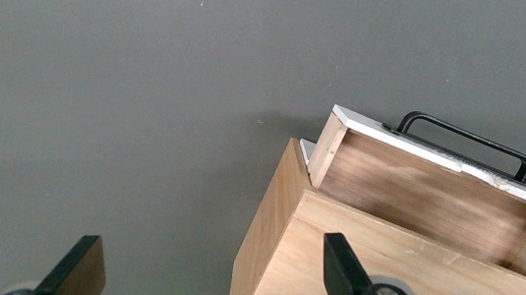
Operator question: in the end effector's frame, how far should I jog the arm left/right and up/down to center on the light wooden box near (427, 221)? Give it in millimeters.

It's 248 mm right and 100 mm down in the gripper's frame.

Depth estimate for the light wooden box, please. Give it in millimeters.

480 mm from the camera.

